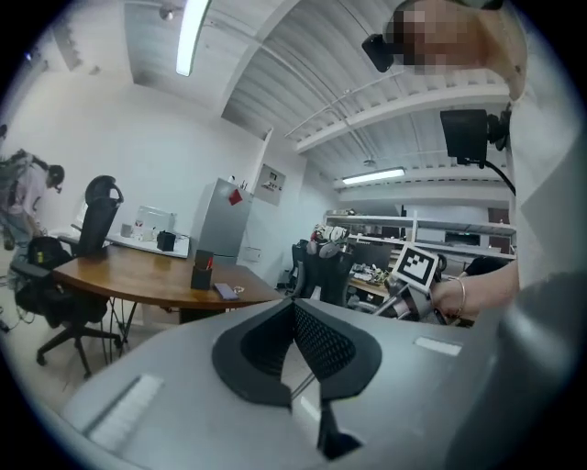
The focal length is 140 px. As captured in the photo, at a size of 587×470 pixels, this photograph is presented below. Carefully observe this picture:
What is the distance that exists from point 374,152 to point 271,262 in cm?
281.6

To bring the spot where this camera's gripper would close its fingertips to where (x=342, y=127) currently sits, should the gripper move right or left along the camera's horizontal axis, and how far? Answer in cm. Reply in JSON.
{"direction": "right", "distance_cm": 72.3}

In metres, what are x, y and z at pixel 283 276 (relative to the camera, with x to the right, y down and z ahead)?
(-0.186, 0.894, 2.664)

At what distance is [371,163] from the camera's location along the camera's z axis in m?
1.955

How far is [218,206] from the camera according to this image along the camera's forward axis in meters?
1.415

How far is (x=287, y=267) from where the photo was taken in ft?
8.902

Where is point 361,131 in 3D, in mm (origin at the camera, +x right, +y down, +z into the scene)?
(1097, -1603, 1800)

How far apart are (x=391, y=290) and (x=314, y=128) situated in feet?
8.793

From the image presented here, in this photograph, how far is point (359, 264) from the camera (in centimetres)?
222.1

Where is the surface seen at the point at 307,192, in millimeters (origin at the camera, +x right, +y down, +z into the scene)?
(327, -895, 3059)

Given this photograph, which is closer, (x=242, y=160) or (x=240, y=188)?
(x=240, y=188)

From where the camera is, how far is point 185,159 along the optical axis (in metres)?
1.548

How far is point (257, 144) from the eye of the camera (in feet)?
7.346

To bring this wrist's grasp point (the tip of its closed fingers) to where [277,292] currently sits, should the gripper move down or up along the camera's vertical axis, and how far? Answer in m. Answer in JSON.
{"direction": "down", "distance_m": 0.286}

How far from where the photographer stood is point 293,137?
2403mm

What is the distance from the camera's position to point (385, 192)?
2981 mm

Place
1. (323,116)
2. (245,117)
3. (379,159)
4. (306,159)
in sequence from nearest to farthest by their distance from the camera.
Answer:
(323,116)
(245,117)
(379,159)
(306,159)

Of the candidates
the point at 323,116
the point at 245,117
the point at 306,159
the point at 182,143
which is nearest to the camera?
the point at 182,143

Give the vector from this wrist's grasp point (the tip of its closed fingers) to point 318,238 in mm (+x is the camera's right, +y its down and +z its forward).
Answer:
(215, 3, 1088)

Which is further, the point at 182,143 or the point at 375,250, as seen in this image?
the point at 375,250

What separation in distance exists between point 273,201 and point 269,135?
4.090 ft

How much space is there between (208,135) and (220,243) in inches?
67.34

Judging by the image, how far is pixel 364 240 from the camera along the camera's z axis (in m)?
2.590

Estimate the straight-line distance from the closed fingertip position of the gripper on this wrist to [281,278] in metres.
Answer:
2.670

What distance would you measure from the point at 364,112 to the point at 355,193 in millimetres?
2378

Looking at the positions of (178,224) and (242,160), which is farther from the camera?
(242,160)

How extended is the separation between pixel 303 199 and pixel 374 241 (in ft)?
5.635
